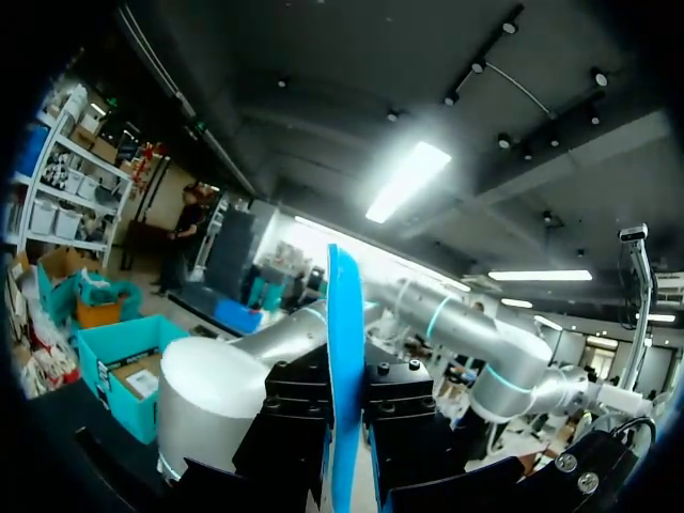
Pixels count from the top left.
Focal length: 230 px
Question: From this vantage point, how far off is the point at (331, 172)? (in m)
Answer: 3.7

Question: Of the point at (421, 255) and the point at (215, 297), which one is farther from the camera?
Answer: point at (421, 255)

Question: The point at (302, 144) further away than the point at (330, 131)? True or false?
Answer: true

Question: Where along the depth axis is the point at (490, 96), counting from the camera? (in m)
Answer: 1.2

